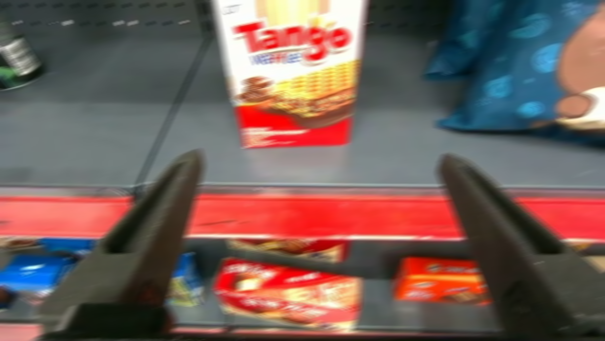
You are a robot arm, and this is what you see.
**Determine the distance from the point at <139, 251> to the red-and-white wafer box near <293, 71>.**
around 7.1 in

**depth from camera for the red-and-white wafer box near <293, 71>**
around 8.8 in

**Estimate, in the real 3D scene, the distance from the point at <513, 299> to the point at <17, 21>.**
around 24.3 in

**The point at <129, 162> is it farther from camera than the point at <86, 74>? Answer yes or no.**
no

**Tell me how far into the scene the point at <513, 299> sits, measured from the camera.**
around 3.1 in

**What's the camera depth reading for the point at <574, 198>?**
around 9.5 in

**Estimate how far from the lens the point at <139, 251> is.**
around 2.9 in

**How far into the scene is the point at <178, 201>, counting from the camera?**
around 3.8 in

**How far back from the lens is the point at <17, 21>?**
around 16.9 in

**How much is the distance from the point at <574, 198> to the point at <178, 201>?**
around 11.6 in

